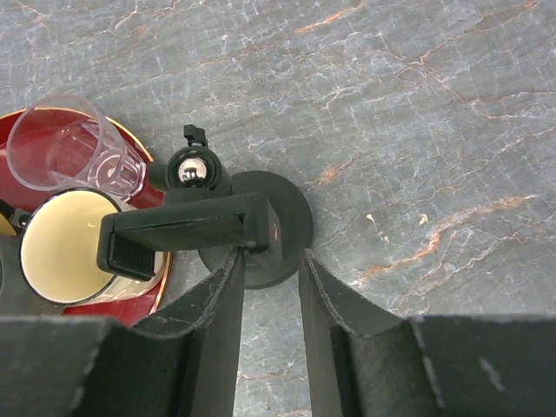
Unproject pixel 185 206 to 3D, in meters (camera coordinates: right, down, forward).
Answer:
(-0.037, -0.001, 0.139)

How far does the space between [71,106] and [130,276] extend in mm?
229

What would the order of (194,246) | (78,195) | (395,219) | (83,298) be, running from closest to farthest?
1. (194,246)
2. (83,298)
3. (78,195)
4. (395,219)

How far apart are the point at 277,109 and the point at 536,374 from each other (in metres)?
0.345

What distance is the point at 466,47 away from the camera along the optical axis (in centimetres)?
34.2

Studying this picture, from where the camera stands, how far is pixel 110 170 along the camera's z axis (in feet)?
1.072

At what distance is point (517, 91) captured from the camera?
326 millimetres

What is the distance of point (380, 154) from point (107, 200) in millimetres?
245

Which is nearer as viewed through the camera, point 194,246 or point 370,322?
point 370,322

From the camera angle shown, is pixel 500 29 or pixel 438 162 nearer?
pixel 438 162

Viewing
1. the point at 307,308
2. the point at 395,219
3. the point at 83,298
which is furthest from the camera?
the point at 395,219

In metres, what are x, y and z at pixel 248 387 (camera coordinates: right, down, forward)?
(-0.025, 0.157, 0.298)

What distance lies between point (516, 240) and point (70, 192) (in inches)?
14.76

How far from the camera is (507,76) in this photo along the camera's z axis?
33.0 cm

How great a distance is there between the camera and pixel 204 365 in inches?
2.52

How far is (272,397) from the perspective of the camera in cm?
29.4

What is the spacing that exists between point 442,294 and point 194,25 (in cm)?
38.7

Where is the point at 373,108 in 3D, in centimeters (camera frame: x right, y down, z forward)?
(9.7, -10.2, 34.1)

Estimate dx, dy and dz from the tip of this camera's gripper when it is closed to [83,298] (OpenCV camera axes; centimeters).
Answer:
(-13.7, 4.3, 9.3)

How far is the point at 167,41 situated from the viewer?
0.391m

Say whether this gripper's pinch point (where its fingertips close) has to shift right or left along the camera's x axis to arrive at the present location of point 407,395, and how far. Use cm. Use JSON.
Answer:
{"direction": "right", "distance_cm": 1.7}

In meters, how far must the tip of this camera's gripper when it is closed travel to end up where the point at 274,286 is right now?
0.173

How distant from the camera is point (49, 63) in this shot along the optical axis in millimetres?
406

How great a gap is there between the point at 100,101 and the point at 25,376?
419 mm

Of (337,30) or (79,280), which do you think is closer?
(79,280)

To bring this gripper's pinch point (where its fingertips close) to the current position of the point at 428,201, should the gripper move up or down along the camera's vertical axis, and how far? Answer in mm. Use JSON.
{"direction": "up", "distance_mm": 28}

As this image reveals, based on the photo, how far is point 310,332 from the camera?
10.4cm
